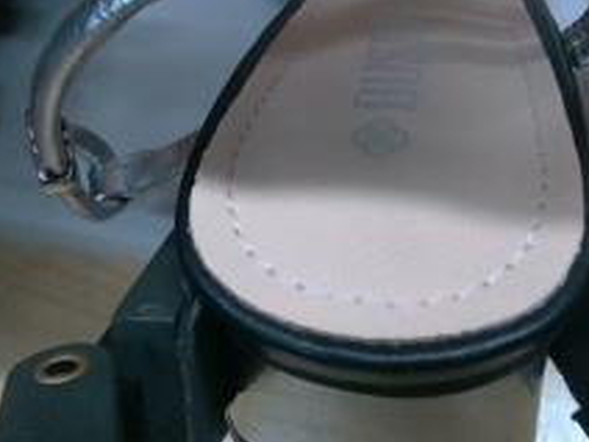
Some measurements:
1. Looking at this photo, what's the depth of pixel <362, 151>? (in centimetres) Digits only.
8.4
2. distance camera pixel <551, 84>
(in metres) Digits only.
0.088
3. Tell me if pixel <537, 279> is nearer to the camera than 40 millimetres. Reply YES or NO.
NO
